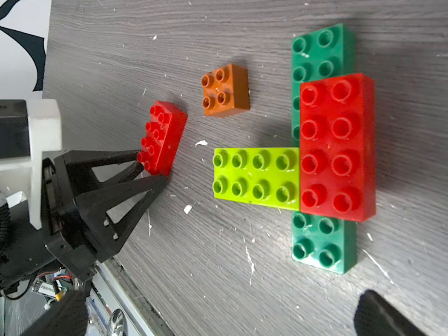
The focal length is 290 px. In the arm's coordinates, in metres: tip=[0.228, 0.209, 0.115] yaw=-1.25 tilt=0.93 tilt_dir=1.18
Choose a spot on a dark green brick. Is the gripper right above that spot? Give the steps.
Dark green brick: at (323, 241)
Spot straight below the gripper: (338, 252)
Offset right in the image ≈ -0.009 m
Offset up in the image ≈ 0.003 m
Image right, in the arm's axes = (cos(yaw), sin(yaw)) = (cos(-1.25), sin(-1.25)) = (0.315, -0.949)
Image up, in the arm's axes = (-sin(yaw), cos(yaw)) = (0.949, 0.315)
Move = offset right × image right + offset up × image up = -0.009 × (0.315, -0.949) + 0.003 × (0.949, 0.315) = (0.000, 0.009) m
Target = tip + move = (0.228, 0.209) + (0.000, 0.009) = (0.228, 0.218) m
Distance to move = √(0.000² + 0.009²) = 0.009 m
Lined up (within 0.02 m)? 0.009 < 0.02, so yes
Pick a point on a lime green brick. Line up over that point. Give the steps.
Lime green brick: at (254, 177)
Spot straight below the gripper: (338, 252)
Offset right in the image ≈ -0.043 m
Offset up in the image ≈ 0.036 m
Image right, in the arm's axes = (cos(yaw), sin(yaw)) = (cos(-1.25), sin(-1.25)) = (0.315, -0.949)
Image up, in the arm's axes = (-sin(yaw), cos(yaw)) = (0.949, 0.315)
Move = offset right × image right + offset up × image up = -0.043 × (0.315, -0.949) + 0.036 × (0.949, 0.315) = (0.021, 0.052) m
Target = tip + move = (0.228, 0.209) + (0.021, 0.052) = (0.249, 0.261) m
Distance to move = √(0.021² + 0.052²) = 0.056 m
Lined up before moving (within 0.02 m)? 0.056 ≥ 0.02, so no
